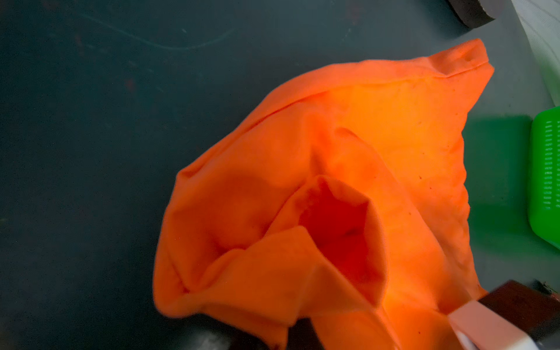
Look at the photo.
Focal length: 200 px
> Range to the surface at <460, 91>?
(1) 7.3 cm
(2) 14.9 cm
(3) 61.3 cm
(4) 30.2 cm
2
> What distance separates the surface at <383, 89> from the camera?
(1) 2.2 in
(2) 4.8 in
2
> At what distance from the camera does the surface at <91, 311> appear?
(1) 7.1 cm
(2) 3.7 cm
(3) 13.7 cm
1
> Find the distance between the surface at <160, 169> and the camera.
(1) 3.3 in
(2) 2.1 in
1
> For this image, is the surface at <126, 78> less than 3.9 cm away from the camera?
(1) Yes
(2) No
2
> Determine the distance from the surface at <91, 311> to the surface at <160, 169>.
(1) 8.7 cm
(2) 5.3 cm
2
